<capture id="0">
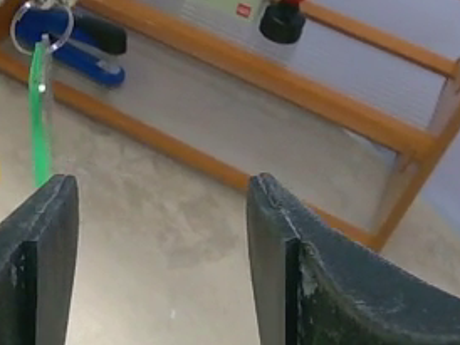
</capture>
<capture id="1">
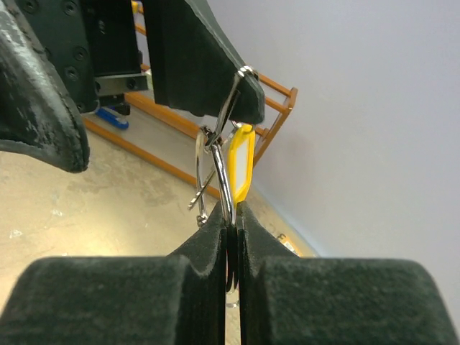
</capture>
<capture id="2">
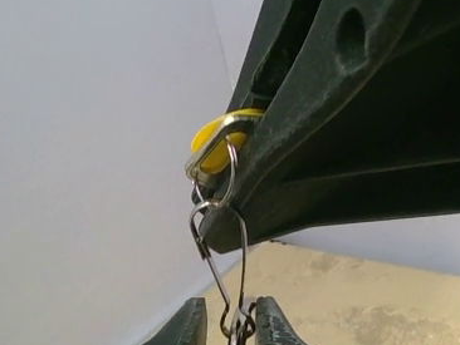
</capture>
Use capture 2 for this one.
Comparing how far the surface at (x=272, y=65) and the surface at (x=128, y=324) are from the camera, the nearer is the surface at (x=272, y=65).
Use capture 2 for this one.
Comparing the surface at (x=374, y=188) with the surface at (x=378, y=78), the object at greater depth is the surface at (x=374, y=188).
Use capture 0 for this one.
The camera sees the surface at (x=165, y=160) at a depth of 69 centimetres.
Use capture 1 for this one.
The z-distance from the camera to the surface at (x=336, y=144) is 65 centimetres.
